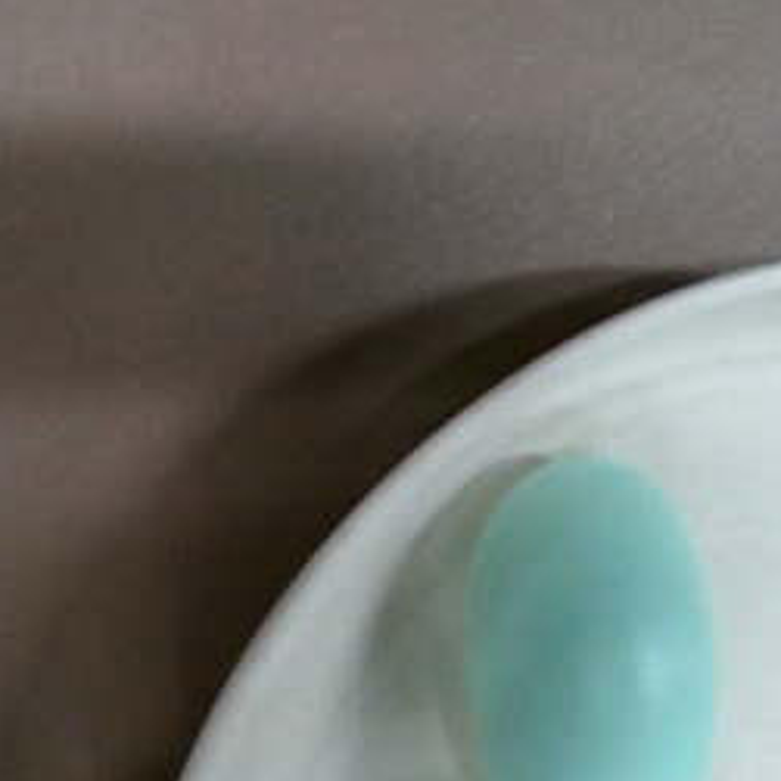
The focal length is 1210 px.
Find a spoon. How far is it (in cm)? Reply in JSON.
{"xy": [586, 602], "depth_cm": 15.6}
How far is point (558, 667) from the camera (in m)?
0.16
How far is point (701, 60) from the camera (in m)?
0.17
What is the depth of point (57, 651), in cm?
16.3
